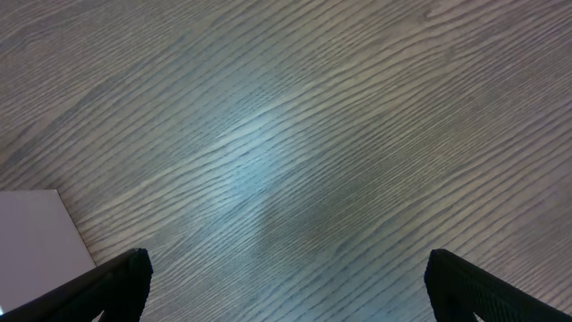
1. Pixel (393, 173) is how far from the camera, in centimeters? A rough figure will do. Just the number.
31
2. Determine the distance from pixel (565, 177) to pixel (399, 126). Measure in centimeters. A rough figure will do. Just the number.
19
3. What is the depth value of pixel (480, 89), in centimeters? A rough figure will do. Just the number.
32
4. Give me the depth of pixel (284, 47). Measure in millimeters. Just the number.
324
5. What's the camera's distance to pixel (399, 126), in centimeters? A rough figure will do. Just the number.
32
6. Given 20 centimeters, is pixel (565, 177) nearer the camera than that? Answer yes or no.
no
